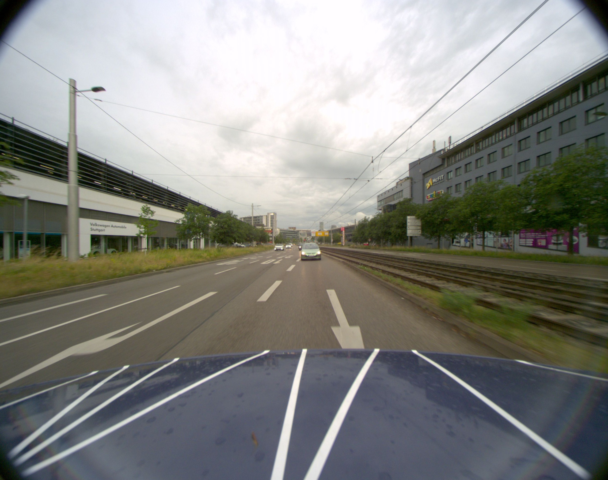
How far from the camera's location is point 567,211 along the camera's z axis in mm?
18767

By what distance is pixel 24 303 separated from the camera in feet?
21.4

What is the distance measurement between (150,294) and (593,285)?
15.1 m

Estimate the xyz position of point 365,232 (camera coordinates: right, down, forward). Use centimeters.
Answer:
(1930, -328, 6874)

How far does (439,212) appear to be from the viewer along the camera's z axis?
34.6m

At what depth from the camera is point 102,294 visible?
769 centimetres

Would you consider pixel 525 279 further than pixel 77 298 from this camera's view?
Yes

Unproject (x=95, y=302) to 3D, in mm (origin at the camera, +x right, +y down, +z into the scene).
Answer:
(-6466, 1857, 6569)

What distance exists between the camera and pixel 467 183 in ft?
146

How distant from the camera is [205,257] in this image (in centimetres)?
1888

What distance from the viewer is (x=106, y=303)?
6.43 metres

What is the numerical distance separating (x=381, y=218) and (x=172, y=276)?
165 ft

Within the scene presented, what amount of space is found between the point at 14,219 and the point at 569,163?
161 ft

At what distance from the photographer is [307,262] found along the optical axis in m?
17.6

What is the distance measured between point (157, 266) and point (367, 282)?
41.7 feet

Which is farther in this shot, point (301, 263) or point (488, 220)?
point (488, 220)

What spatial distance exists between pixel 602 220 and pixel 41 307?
3132cm

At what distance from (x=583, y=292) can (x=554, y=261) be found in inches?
573

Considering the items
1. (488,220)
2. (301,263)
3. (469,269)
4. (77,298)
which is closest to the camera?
(77,298)

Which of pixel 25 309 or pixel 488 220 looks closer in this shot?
pixel 25 309

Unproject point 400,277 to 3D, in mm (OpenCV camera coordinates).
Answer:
(4506, 1667, 10119)

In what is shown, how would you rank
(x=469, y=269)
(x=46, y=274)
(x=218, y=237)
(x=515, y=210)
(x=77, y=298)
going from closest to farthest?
(x=77, y=298), (x=46, y=274), (x=469, y=269), (x=515, y=210), (x=218, y=237)

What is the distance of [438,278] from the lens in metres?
9.75
